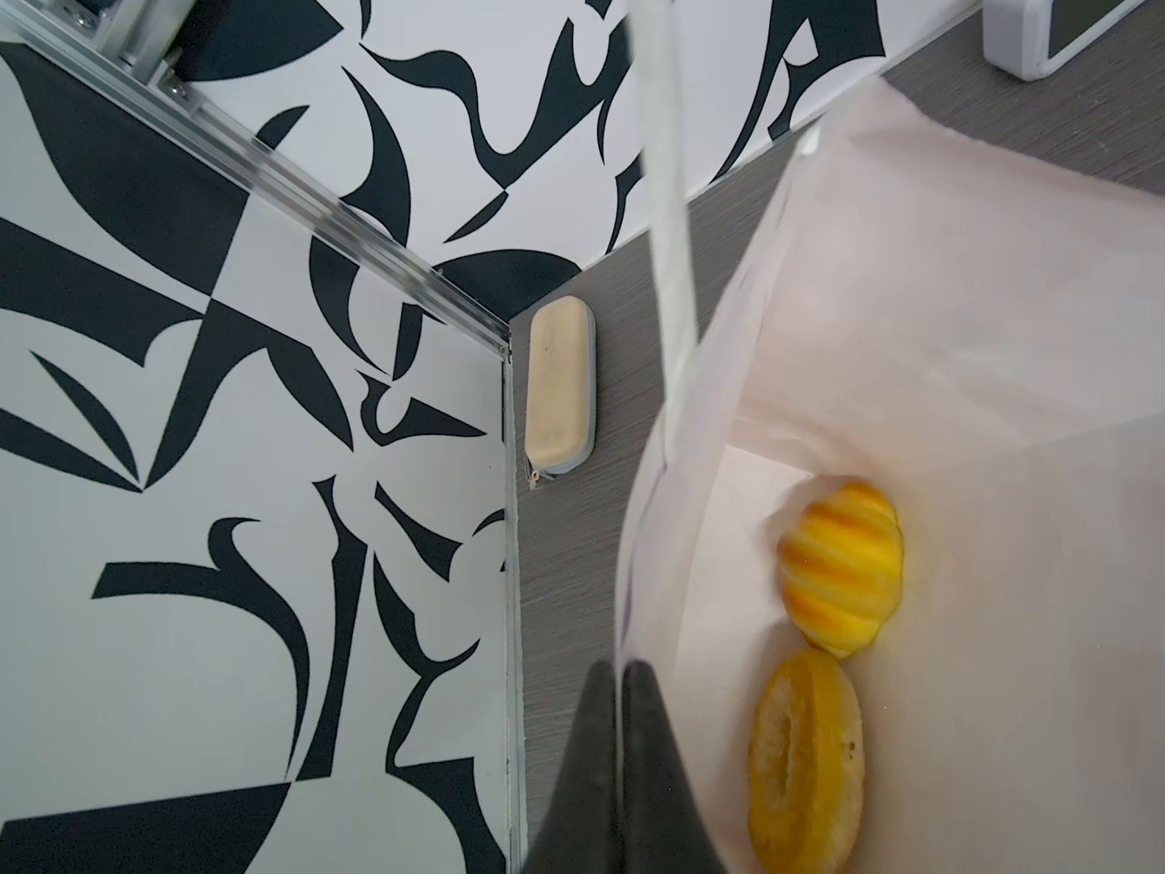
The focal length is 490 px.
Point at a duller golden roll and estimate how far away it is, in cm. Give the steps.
Location: (841, 553)
Edges: (785, 604), (902, 540)
Size in pixels = sqrt((902 - 785)**2 + (604 - 540)**2) = 133 px
True size ~ 6.6 cm
Distance = focal length * true size / size in pixels = 490 * 6.6 / 133 = 24.3 cm
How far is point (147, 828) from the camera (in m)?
0.280
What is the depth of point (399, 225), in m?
0.566
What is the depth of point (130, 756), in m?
0.284
